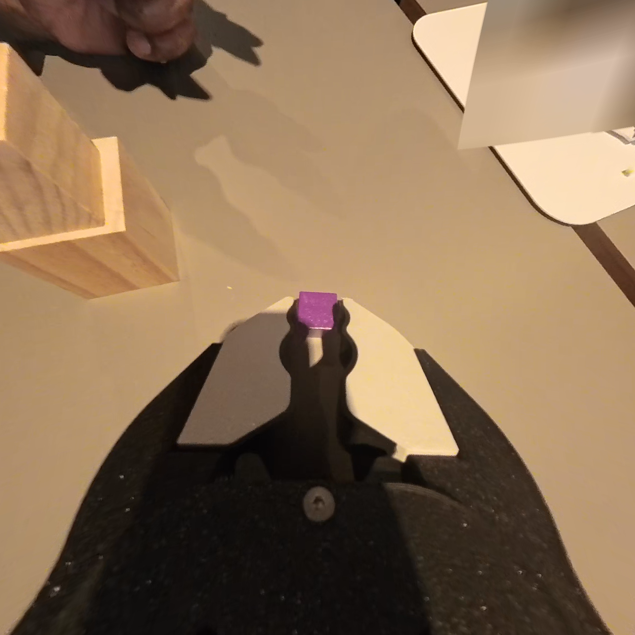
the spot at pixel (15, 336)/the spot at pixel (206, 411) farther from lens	spot at pixel (15, 336)
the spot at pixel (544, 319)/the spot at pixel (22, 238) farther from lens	spot at pixel (544, 319)
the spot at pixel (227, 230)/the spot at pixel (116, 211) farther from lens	spot at pixel (227, 230)
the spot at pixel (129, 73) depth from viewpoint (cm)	19.8
